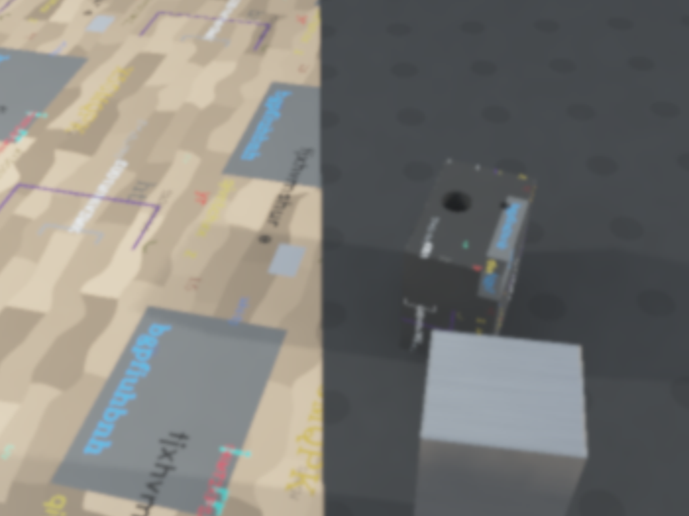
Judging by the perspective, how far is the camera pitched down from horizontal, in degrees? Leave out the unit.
45
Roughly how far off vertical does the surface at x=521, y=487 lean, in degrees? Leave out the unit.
0
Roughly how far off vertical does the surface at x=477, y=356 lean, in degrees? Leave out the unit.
90
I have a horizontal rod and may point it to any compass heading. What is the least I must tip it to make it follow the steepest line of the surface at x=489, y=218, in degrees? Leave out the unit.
1
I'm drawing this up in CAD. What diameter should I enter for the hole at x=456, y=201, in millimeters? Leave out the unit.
13
